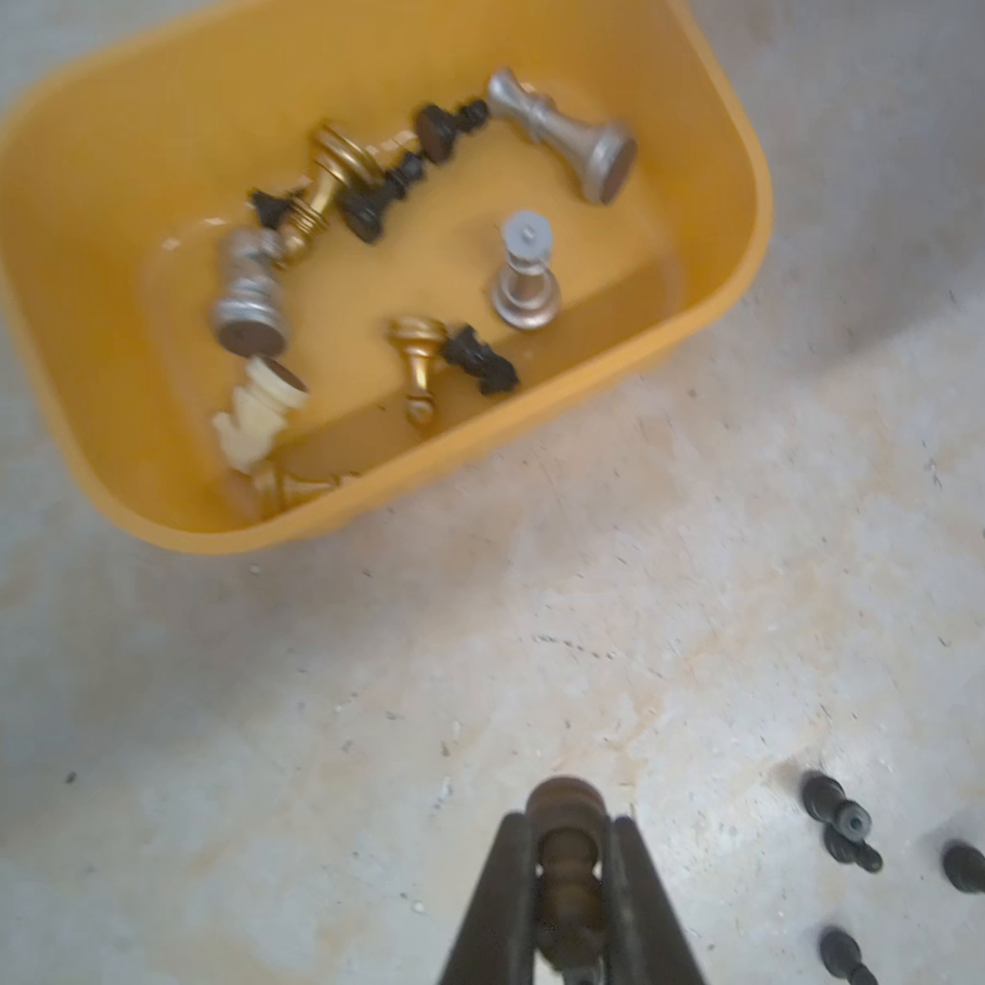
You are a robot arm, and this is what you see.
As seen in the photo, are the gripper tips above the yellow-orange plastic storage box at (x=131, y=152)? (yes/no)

no

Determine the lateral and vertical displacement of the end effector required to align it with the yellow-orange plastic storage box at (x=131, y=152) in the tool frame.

6.1 in left, 4.3 in up

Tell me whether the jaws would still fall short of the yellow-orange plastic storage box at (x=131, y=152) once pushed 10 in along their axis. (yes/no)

no

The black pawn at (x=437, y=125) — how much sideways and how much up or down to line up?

1.8 in left, 4.7 in up

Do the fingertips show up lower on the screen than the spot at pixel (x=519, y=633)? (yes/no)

yes

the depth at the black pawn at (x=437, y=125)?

9.3 in

